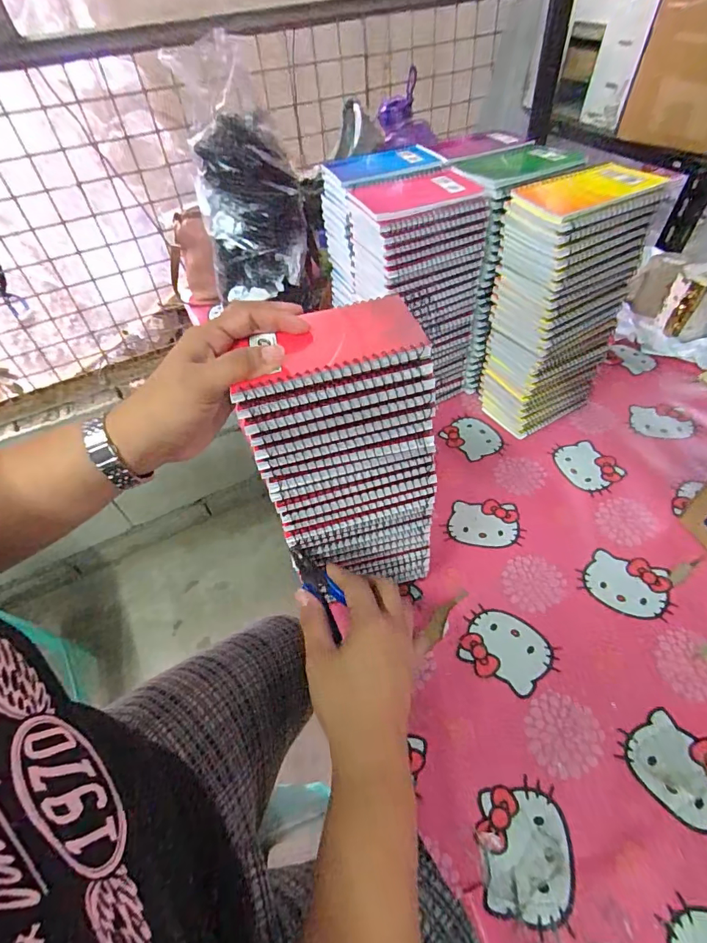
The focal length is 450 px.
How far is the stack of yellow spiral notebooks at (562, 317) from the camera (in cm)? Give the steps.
Edges: (616, 163), (512, 435)
Actual span ≈ 36.7 cm
Span in pixels = √((616 - 512)² + (435 - 163)²) = 291 px
Distance = focal length × actual span / span in pixels = 450 × 36.7 / 291 = 56.8 cm
